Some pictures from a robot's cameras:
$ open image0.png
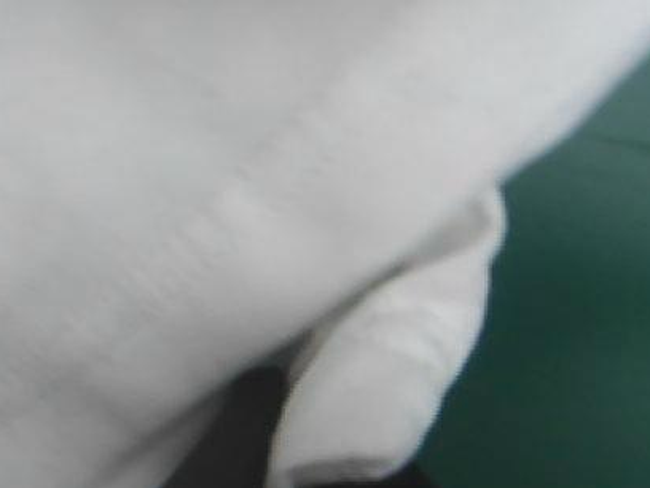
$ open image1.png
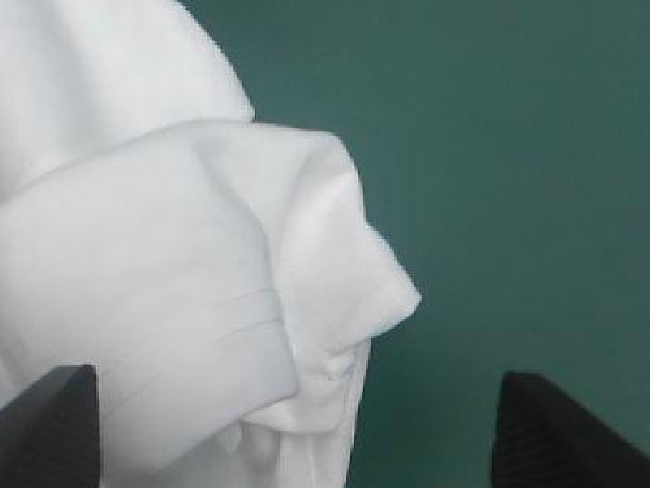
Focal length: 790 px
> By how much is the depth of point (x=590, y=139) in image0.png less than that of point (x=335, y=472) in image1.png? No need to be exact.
118 mm
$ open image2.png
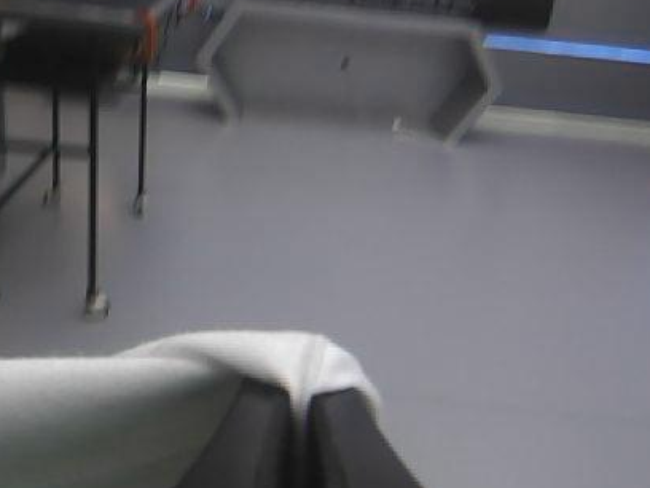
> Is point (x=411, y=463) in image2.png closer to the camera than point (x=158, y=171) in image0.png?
no
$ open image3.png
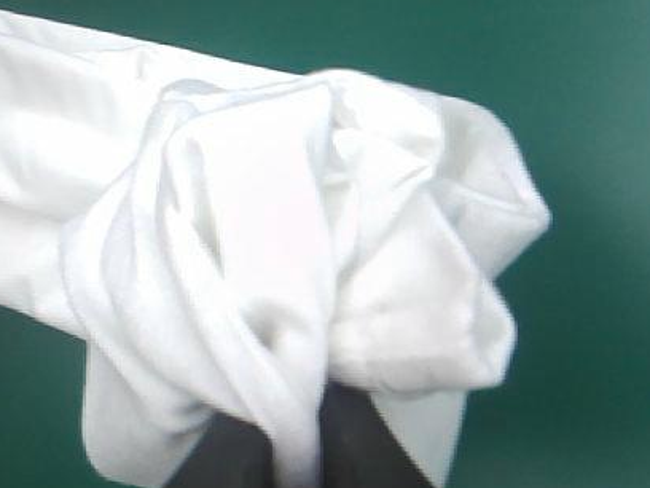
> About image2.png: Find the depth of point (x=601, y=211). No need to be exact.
3986 mm
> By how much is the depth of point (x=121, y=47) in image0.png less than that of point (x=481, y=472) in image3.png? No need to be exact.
175 mm
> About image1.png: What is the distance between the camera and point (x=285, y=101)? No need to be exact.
238 mm
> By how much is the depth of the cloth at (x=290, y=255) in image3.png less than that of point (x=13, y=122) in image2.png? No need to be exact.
3368 mm
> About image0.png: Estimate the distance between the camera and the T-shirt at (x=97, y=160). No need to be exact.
107 mm
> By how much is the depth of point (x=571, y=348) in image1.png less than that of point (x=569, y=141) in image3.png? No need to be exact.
39 mm
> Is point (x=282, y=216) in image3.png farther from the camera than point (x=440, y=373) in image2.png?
no
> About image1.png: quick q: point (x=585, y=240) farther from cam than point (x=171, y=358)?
yes
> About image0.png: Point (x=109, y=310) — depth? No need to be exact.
110 mm
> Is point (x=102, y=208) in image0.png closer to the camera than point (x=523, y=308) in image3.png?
yes
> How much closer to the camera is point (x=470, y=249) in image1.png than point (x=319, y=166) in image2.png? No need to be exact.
3871 mm
